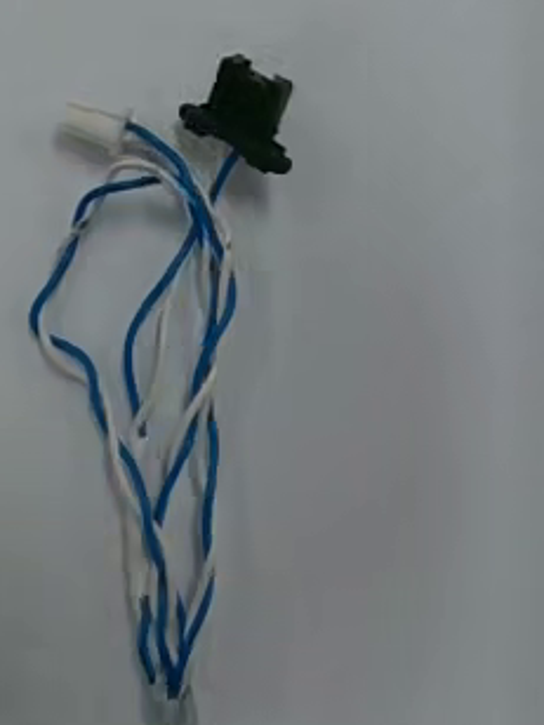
How far back from the lens is the spot at [519, 50]?
[A] 6.9 centimetres
[B] 12.4 centimetres
B

distance from camera to the spot at [191, 398]?
[A] 11.9 centimetres
[B] 26.1 centimetres
[C] 2.5 centimetres
[D] 5.5 centimetres
A

In three-dimensional space, how far apart are the spot at [191, 278] and the spot at [45, 568]?
[A] 4.2 centimetres
[B] 6.7 centimetres
A

What is the distance between the camera and the spot at [279, 36]?
[A] 17.8 centimetres
[B] 12.0 centimetres
[C] 26.5 centimetres
[D] 8.1 centimetres
B

From where this photo was taken, how far away is the spot at [191, 278]?
[A] 5.6 centimetres
[B] 11.9 centimetres
B

Give an estimate of the distance between the spot at [279, 147] and the spot at [279, 36].
1.6 centimetres

Estimate how far from the lens the spot at [387, 622] is.
[A] 5.8 centimetres
[B] 12.3 centimetres
[C] 8.4 centimetres
B

